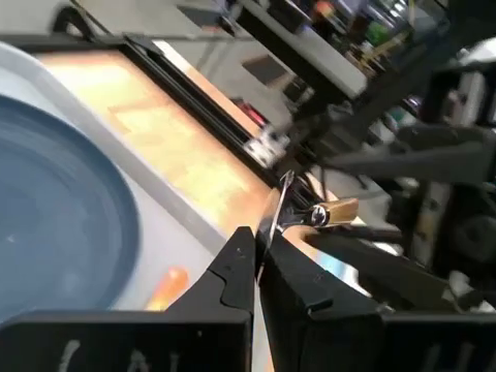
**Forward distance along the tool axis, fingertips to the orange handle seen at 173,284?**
Estimated 175 mm.

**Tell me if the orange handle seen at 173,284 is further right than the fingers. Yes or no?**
No.

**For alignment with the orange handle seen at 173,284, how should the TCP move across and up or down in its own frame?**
Go 57 mm to the left and 141 mm down.

